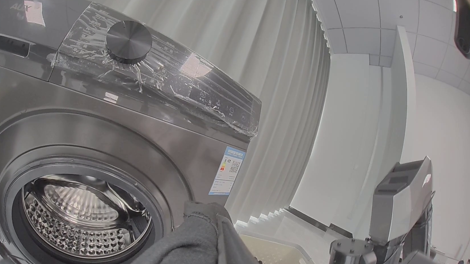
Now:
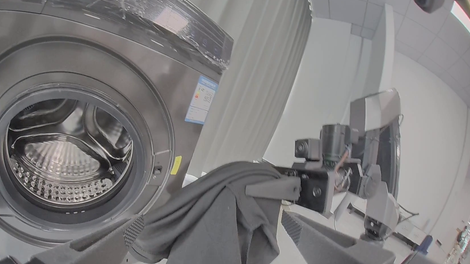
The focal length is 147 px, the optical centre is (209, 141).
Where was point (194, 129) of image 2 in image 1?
[218, 200]
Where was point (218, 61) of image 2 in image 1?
[246, 129]
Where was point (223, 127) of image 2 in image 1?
[248, 177]
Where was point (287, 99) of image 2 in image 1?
[313, 142]
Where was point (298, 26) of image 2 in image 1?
[318, 67]
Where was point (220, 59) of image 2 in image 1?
[248, 127]
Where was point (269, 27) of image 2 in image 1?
[292, 72]
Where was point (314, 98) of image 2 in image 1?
[341, 138]
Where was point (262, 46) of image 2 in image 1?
[286, 92]
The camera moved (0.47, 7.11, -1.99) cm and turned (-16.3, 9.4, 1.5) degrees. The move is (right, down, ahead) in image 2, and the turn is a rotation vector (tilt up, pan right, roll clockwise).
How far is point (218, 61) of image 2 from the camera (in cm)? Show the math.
Same point in image 1: (246, 129)
Lens distortion: too large to triangulate
Depth by eye ≈ 30.9 cm
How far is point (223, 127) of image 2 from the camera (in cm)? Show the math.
Same point in image 1: (248, 177)
Lens distortion: small
Corrected for the turn = (248, 177) rotated by (16.3, -9.4, -1.5) degrees = (223, 133)
Parallax in y = 133 - 127 = 6 px, too small to triangulate
Depth by eye ≈ 123.6 cm
